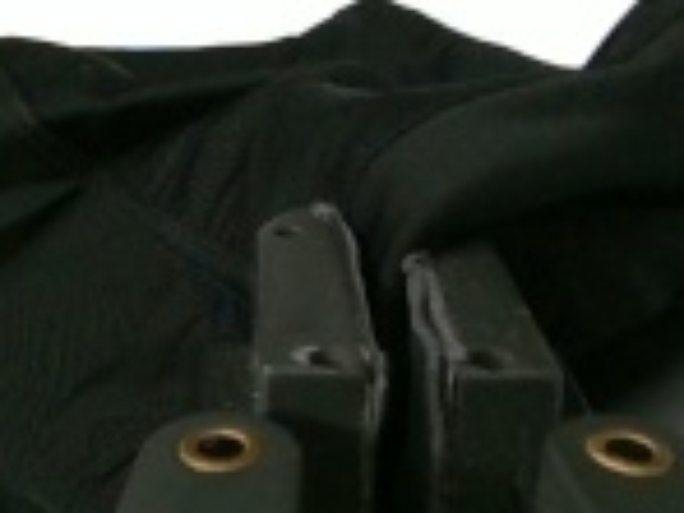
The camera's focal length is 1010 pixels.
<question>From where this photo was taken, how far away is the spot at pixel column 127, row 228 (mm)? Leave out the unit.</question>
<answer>178</answer>
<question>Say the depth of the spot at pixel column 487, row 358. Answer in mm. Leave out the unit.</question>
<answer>80</answer>
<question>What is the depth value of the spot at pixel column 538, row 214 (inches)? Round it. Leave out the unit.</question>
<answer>5</answer>
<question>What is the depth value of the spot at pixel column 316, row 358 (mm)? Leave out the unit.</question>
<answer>81</answer>
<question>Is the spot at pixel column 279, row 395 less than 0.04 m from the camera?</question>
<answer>no</answer>
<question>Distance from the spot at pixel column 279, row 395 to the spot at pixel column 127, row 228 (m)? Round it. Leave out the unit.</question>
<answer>0.11</answer>
